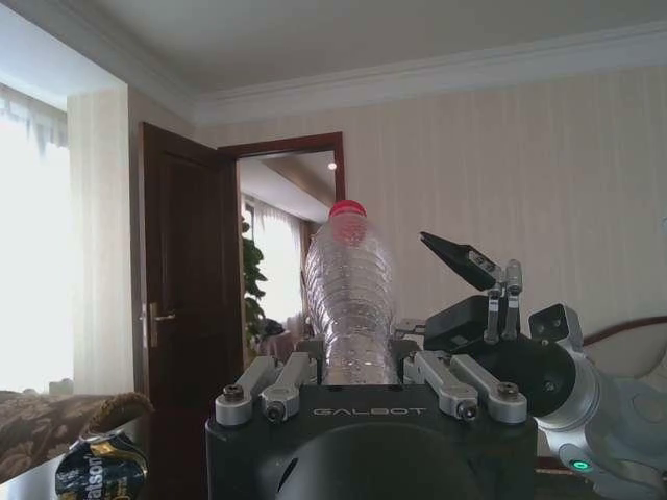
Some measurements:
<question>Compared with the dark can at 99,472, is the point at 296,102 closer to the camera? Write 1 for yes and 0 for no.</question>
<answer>0</answer>
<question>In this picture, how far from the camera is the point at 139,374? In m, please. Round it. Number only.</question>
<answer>2.20</answer>
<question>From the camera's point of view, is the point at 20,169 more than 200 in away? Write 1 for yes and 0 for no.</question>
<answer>0</answer>
